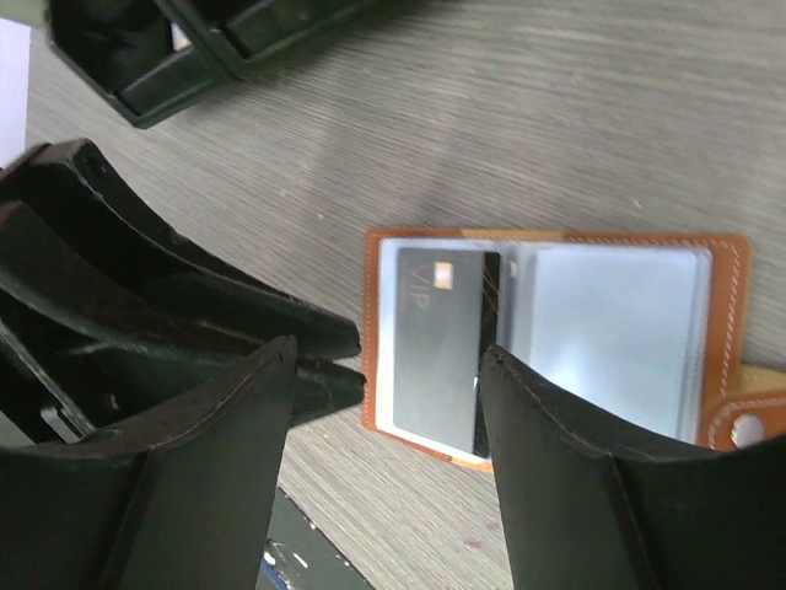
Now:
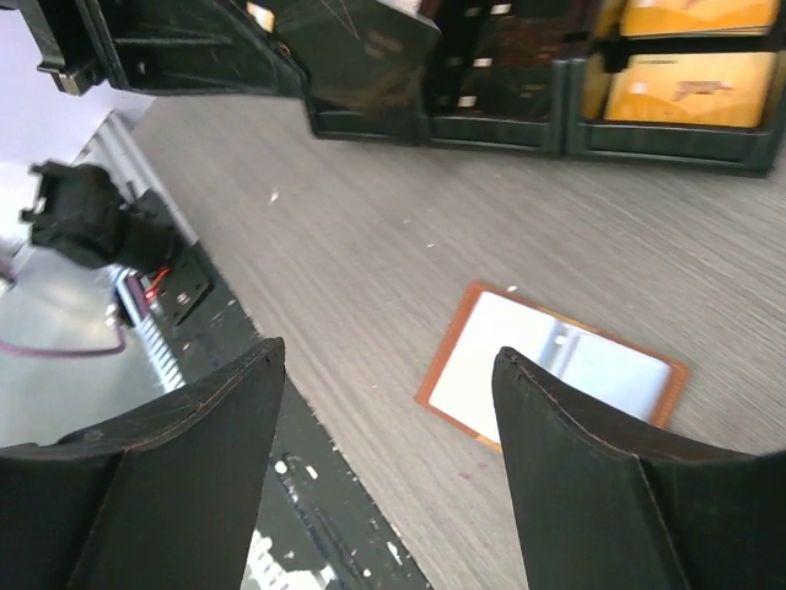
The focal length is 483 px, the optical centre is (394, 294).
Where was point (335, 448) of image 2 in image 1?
[314, 525]
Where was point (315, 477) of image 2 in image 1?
[306, 566]
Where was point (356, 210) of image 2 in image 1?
[228, 202]
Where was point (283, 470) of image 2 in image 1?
[272, 561]
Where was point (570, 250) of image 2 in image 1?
[505, 143]
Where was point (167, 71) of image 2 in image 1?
moved
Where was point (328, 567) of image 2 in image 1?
out of view
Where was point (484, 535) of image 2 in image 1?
out of view
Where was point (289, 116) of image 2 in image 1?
hidden
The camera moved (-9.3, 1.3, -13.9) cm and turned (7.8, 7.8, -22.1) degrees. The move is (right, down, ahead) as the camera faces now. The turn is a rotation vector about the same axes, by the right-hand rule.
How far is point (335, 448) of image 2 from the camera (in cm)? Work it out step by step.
Match in image 1: (314, 525)
Lens distortion: small
With the camera's turn undone = (314, 525) rotated by (-7.8, -7.8, 22.1) degrees = (131, 556)
Disparity in x = 131 - 335 = -204 px
Pixels from centre = 131 - 394 = -263 px
Depth = (focal length × move right - pixels from centre × move ahead) / disparity = (483 × (-9.3) - (-263) × (-13.9)) / (-204) = (-4491.9 - 3655.7) / (-204) = -8147.6 / (-204) = 39.9 cm
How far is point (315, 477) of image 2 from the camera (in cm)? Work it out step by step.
Match in image 1: (306, 566)
Lens distortion: small
With the camera's turn undone = (306, 566) rotated by (-7.8, -7.8, 22.1) degrees = (101, 600)
Disparity in x = 101 - 315 = -214 px
Pixels from centre = 101 - 394 = -293 px
Depth = (focal length × move right - pixels from centre × move ahead) / disparity = (483 × (-9.3) - (-293) × (-13.9)) / (-214) = (-4491.9 - 4072.7) / (-214) = -8564.6 / (-214) = 40.0 cm
